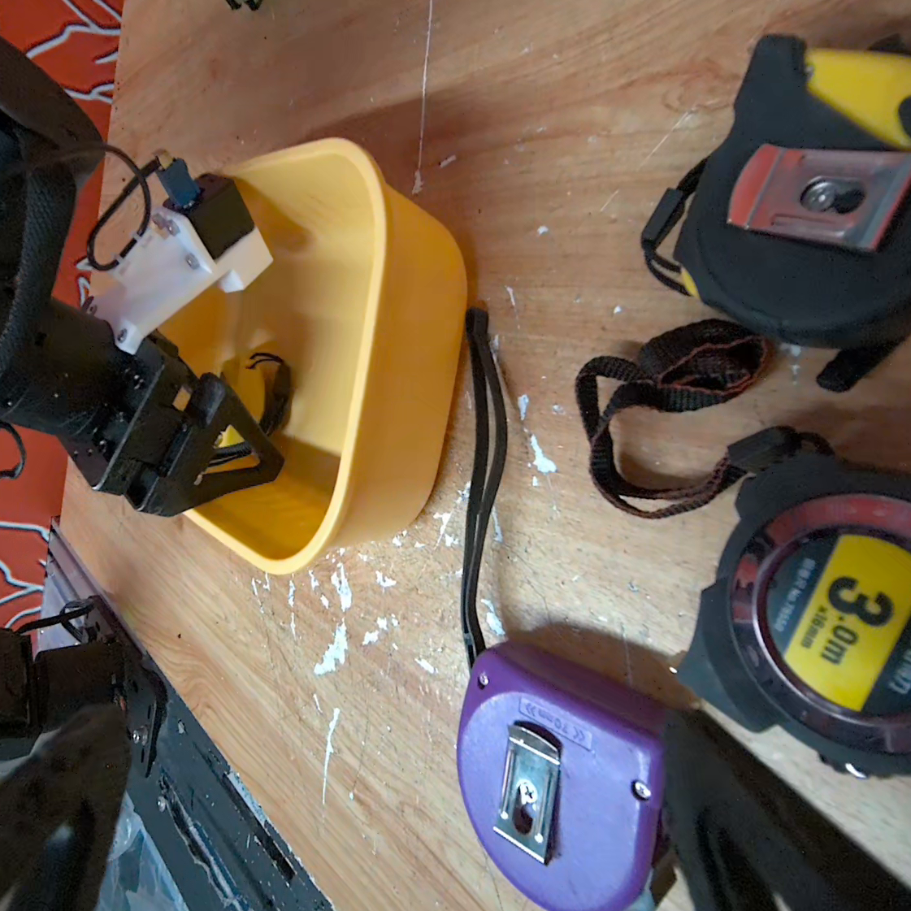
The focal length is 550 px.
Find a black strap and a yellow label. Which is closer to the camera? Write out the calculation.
Black strap: pixel (486, 374), depth ≈ 22.7 cm
Yellow label: pixel (870, 587), depth ≈ 11.5 cm
Depths: 11.5 < 22.7
Answer: yellow label
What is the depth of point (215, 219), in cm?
24.4
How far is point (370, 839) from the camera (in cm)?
26.4
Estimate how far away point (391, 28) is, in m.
0.30
